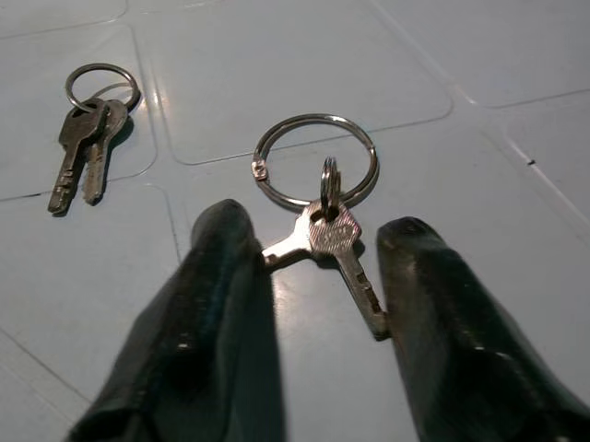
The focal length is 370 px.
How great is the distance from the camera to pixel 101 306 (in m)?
0.103

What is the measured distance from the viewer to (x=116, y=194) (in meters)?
0.125

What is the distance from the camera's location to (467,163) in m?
0.130

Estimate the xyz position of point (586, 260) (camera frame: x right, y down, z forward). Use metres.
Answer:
(0.084, 0.012, 0.107)

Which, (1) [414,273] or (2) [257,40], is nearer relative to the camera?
(1) [414,273]

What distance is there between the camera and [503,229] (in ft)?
0.376

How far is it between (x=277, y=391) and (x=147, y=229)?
6.3 cm

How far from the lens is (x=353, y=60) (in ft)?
0.530

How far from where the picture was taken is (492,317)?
0.062 metres

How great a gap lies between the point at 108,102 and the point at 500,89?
0.155m

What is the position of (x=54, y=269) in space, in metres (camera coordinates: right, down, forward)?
(-0.071, 0.015, 0.111)

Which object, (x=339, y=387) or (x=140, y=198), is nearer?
(x=339, y=387)

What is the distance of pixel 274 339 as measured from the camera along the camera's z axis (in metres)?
0.097

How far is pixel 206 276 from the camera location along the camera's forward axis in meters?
0.075

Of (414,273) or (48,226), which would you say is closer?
(414,273)

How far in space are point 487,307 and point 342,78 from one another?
4.59 inches
